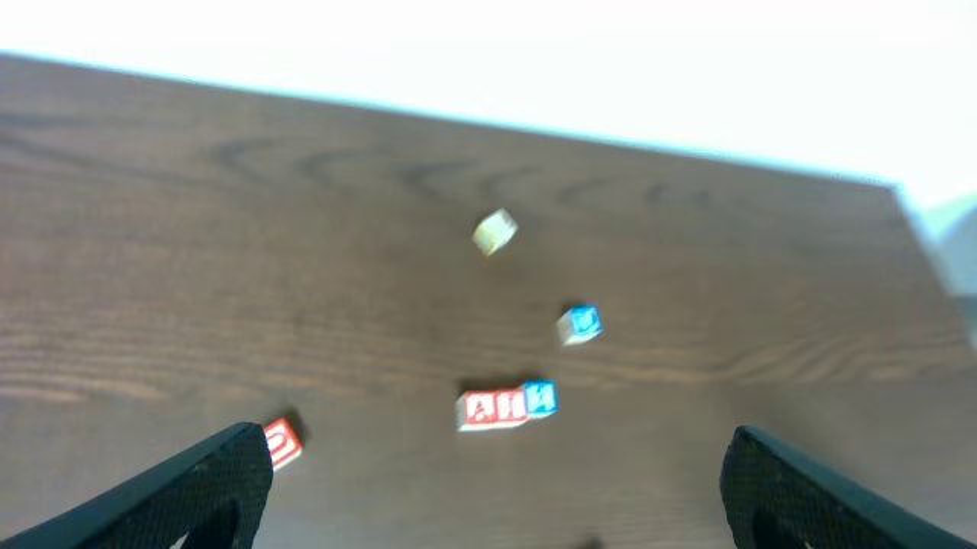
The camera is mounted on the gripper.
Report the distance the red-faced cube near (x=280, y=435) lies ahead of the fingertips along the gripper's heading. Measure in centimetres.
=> 23.1
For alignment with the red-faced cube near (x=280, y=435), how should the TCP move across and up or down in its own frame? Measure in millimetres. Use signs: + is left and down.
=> 171, 220
